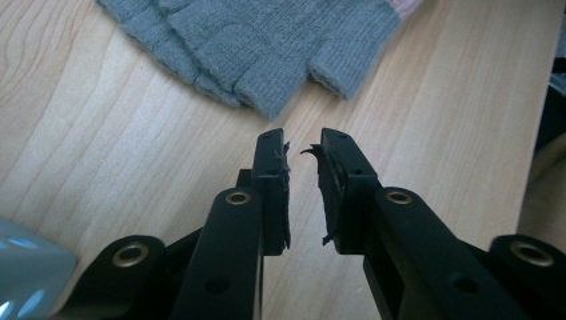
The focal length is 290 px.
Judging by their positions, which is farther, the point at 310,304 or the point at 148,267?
the point at 310,304

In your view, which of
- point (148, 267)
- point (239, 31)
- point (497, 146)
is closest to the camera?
point (148, 267)

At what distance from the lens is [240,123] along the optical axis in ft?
0.49

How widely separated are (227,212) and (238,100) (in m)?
0.09

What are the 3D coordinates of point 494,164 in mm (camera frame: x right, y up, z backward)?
(124, -3, -169)

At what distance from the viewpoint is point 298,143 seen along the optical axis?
15.1 cm

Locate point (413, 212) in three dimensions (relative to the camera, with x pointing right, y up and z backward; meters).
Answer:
(0.031, -0.013, -0.069)

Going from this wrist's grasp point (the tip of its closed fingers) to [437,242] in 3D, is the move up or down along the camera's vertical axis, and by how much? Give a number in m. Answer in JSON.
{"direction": "down", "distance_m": 0.021}

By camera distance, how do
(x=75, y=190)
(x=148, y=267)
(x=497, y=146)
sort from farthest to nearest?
(x=497, y=146), (x=75, y=190), (x=148, y=267)

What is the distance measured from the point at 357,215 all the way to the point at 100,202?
0.11 m

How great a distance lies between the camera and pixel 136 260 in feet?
0.19

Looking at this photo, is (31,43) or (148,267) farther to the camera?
(31,43)

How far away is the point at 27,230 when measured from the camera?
0.388 feet

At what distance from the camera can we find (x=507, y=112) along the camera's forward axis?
0.592 feet

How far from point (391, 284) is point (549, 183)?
210 millimetres

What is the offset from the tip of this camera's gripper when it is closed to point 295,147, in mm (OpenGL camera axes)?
(2, 2, -42)

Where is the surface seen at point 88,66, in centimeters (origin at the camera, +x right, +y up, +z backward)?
(-9.6, 4.7, -14.2)

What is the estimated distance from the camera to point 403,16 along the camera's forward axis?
17.6 cm

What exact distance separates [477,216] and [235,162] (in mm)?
135

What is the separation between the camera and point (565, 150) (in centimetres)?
21.9

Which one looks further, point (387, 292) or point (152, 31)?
point (152, 31)

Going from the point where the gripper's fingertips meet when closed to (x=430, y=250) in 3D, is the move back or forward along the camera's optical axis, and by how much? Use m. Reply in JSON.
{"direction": "back", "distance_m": 0.051}

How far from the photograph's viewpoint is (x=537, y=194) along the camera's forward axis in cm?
20.0

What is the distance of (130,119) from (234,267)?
113 mm

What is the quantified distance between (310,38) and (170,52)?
7.4cm

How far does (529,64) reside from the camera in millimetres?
194

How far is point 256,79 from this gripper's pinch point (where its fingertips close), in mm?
54
